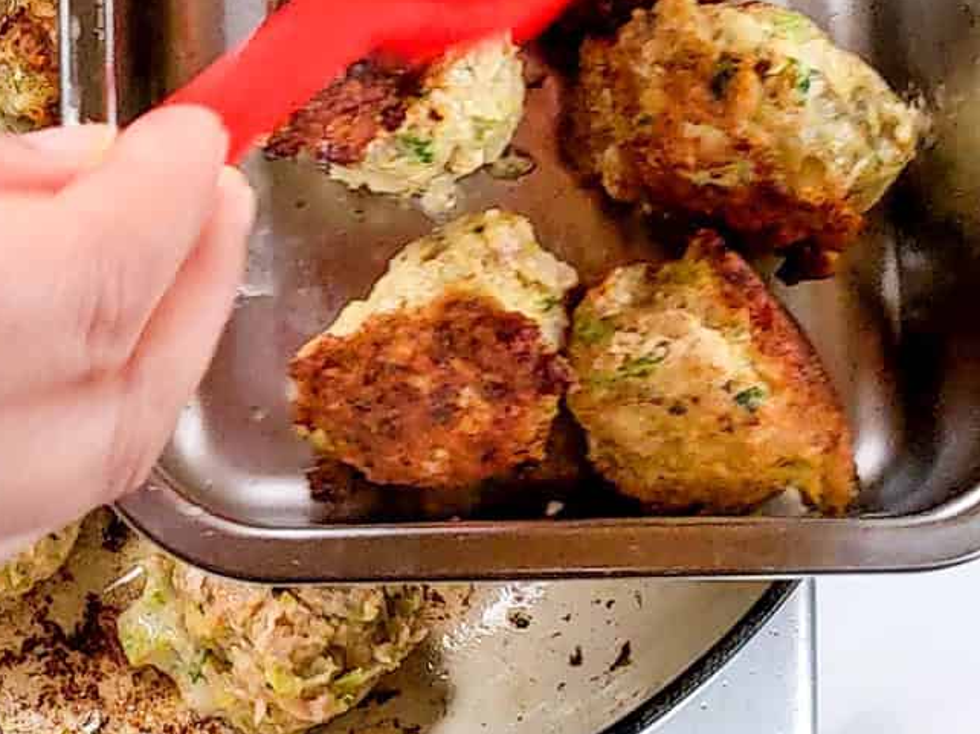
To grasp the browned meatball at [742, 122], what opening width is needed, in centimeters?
My estimate is 3.6 centimeters.
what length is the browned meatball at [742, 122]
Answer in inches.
Approximately 2.1 inches.
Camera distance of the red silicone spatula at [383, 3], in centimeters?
About 44.1 centimeters.
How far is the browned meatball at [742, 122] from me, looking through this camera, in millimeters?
462 millimeters from the camera.
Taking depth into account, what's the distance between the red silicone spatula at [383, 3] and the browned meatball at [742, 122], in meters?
roughly 0.066 meters
